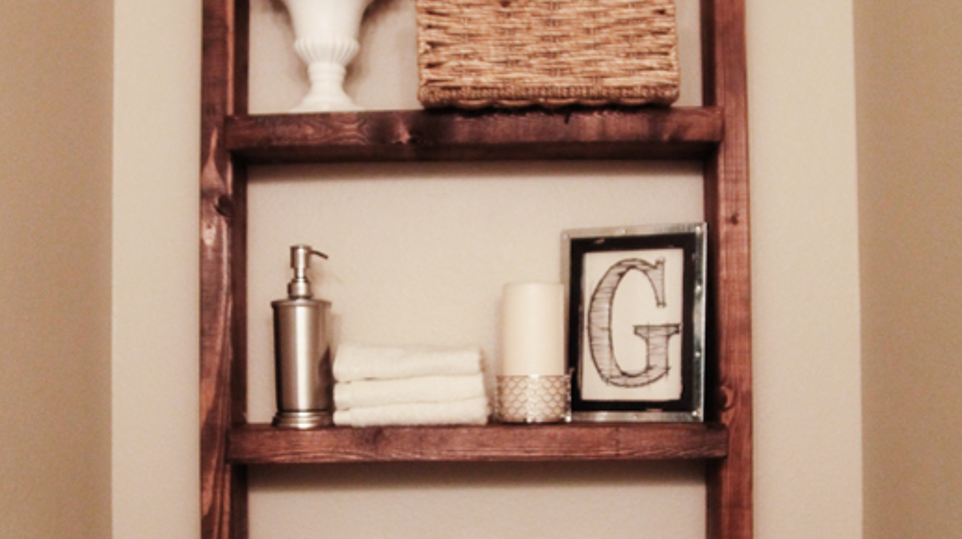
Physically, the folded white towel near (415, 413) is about 15.2 cm in length.
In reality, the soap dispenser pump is 5.7 cm wide.
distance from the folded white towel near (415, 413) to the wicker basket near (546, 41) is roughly 38.5 cm
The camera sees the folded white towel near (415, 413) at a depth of 119.6 cm.
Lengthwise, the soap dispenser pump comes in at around 18.7 cm.
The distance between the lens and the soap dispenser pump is 122.2 cm.
